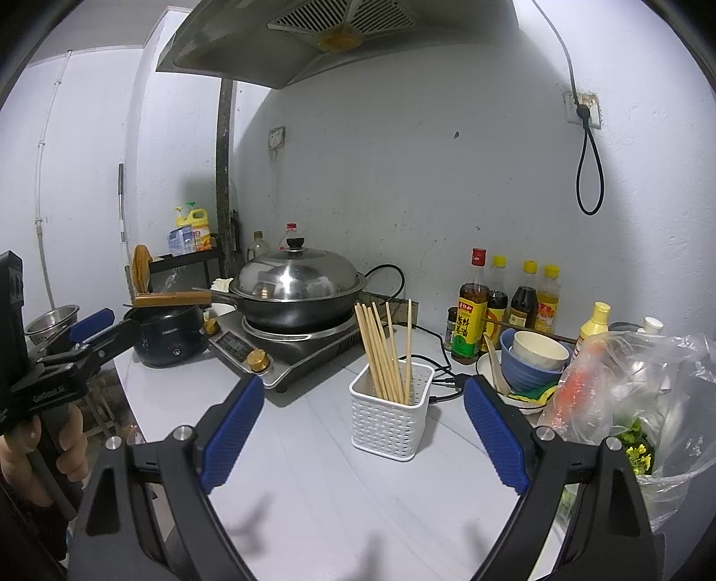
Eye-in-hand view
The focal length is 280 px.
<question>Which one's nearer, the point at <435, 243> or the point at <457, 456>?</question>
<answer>The point at <457, 456></answer>
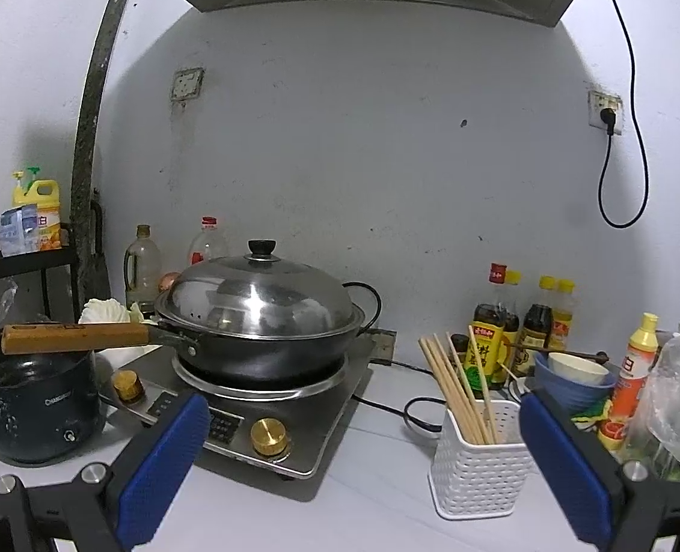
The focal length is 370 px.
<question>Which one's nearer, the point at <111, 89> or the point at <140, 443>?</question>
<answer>The point at <140, 443></answer>
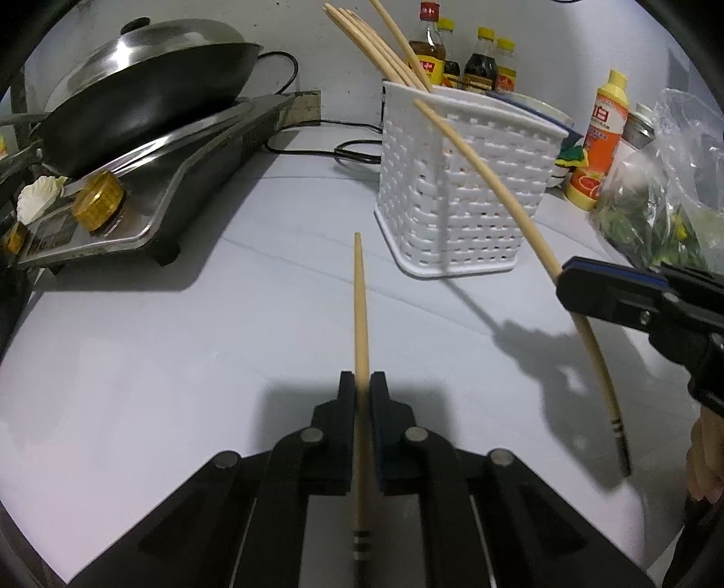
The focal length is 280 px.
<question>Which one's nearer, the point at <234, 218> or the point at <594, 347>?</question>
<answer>The point at <594, 347></answer>
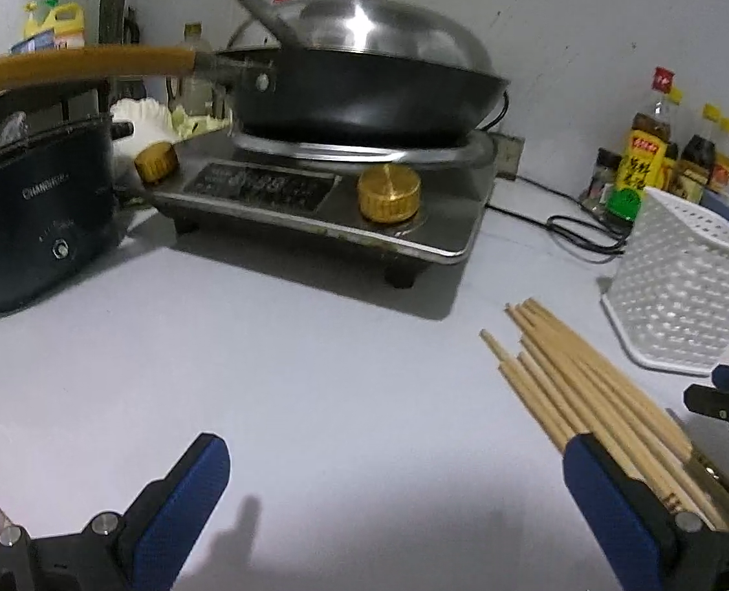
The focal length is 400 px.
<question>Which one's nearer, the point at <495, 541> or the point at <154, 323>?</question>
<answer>The point at <495, 541></answer>
